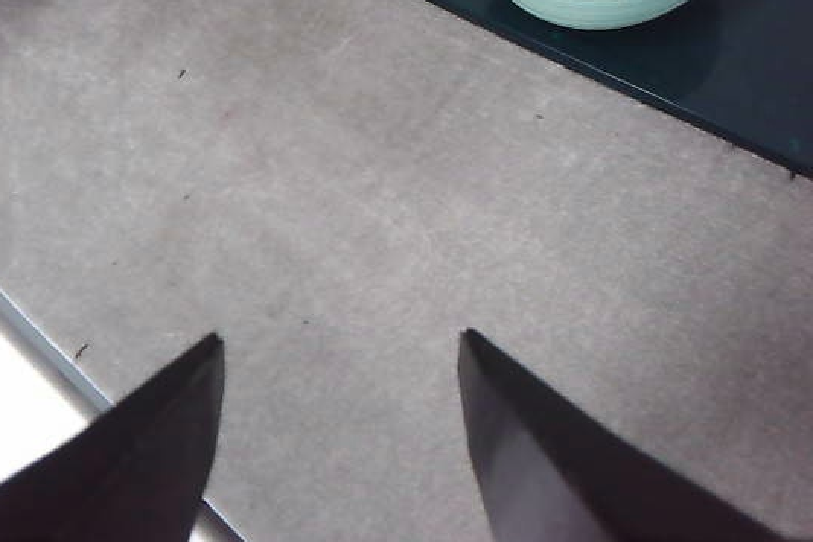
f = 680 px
Q: If this photo were flipped top to bottom, which half would the part of the dark tray at column 752, row 72 appear in, right or left?
A: Right
Q: With x increasing rightward, is the step dx from the image centre to the dark tray at column 752, row 72 positive?
A: Yes
